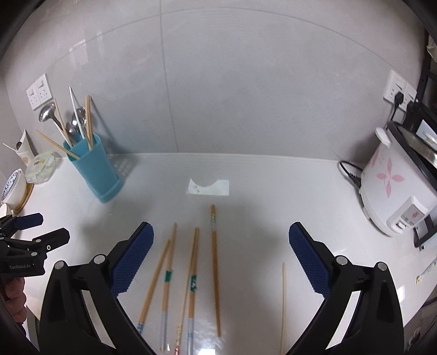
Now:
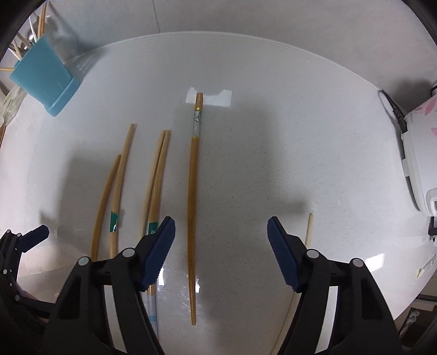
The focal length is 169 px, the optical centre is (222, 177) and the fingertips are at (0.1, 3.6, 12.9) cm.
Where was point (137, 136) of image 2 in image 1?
[178, 229]
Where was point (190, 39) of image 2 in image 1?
[200, 159]
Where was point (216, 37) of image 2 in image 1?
[217, 157]
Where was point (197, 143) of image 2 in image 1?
[215, 234]
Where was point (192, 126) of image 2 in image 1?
[211, 224]
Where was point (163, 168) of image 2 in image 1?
[197, 247]
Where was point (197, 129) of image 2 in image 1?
[215, 226]
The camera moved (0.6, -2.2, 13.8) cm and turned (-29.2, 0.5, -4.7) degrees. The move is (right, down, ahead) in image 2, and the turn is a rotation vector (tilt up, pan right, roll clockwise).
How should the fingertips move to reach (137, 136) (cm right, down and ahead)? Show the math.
Match in image 1: (178, 229)
Lens distortion: too large to triangulate
Estimated depth: about 15.6 cm
Right of the camera: about -8.9 cm
Down from the camera: about -4.3 cm
Offset = (right, down, depth) - fingertips = (-8.9, -4.3, 15.6) - (0.1, 3.6, 12.9) = (-9.0, -7.9, 2.7) cm
If I closed now, would that point be between the fingertips? no
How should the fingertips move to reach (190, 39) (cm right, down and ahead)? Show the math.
Match in image 1: (200, 159)
Lens distortion: too large to triangulate
Estimated depth: about 19.3 cm
Right of the camera: about -5.1 cm
Down from the camera: about -21.6 cm
Offset = (right, down, depth) - fingertips = (-5.1, -21.6, 19.3) - (0.1, 3.6, 12.9) = (-5.2, -25.2, 6.4) cm
If I closed now, would that point be between the fingertips? no
